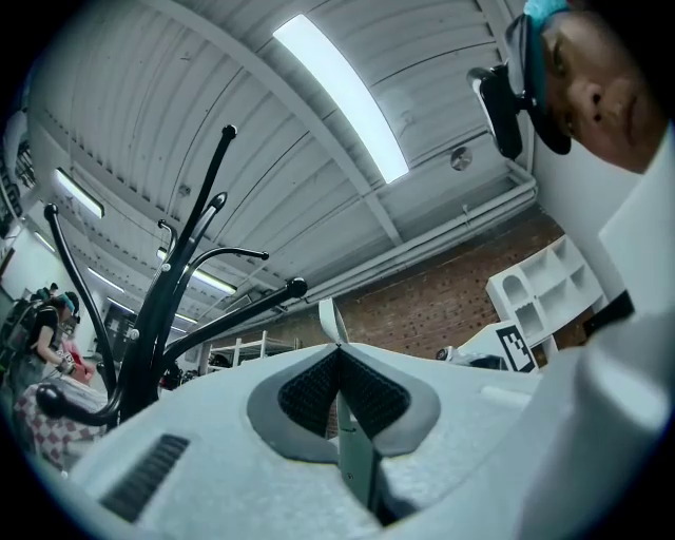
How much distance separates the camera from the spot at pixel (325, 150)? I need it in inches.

45.8in

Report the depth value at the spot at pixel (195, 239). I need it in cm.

21.0cm

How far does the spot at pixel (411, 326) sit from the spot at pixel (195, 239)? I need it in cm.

189.1cm

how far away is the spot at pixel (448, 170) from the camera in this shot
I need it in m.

1.283m

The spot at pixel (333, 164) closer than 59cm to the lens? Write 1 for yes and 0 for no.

0

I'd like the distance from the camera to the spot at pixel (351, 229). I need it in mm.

1879mm

